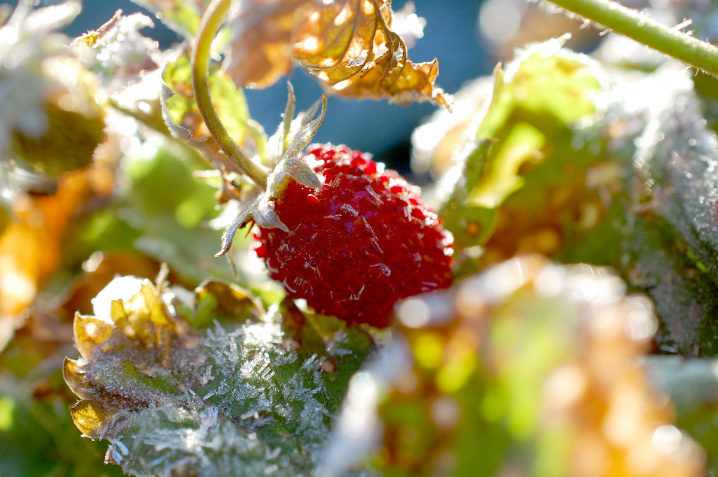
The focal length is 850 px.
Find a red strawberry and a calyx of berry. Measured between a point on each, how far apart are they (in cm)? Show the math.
Red strawberry: pixel (355, 239), depth ≈ 5.9 cm
Calyx of berry: pixel (282, 169), depth ≈ 5.8 cm
Difference in the image plane ≈ 0.7 cm
Depth difference = 5.9 - 5.8 = 0.1 cm
Straight-line distance = √(difference in the image plane² + depth difference²) = √(0.7² + 0.1²) = 0.7 cm
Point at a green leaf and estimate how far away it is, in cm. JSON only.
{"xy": [537, 166], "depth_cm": 7.7}
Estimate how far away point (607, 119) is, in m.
0.074
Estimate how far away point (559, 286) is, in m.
0.040
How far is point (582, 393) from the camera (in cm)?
3.9
